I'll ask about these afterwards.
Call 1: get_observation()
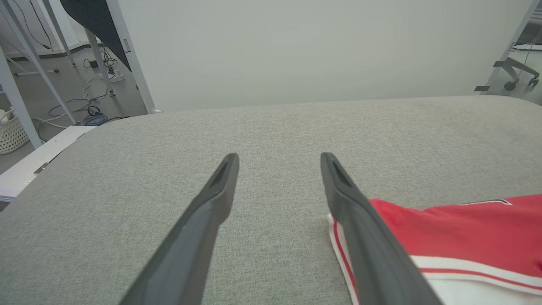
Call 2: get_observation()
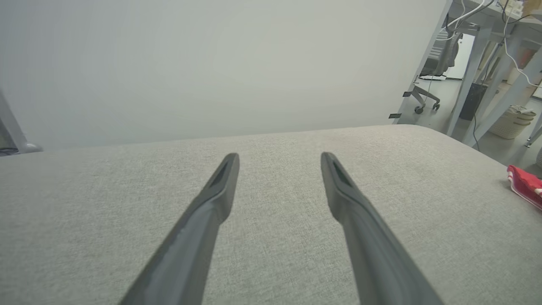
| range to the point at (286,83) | 24 inches |
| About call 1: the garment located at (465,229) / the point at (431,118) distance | 10 inches |
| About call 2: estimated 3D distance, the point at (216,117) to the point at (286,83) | 9 inches |
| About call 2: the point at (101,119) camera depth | 20 inches |
